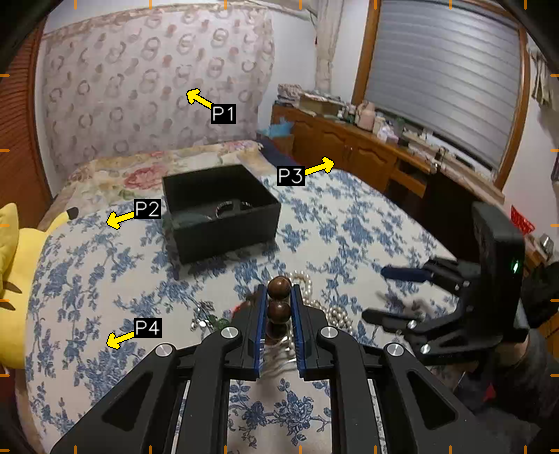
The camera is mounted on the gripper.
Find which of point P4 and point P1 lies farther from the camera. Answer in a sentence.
Point P1 is the more distant one.
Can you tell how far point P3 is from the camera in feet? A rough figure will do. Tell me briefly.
Roughly 5 feet.
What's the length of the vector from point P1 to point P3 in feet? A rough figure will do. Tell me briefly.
About 5 feet apart.
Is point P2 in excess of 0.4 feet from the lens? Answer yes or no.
Yes.
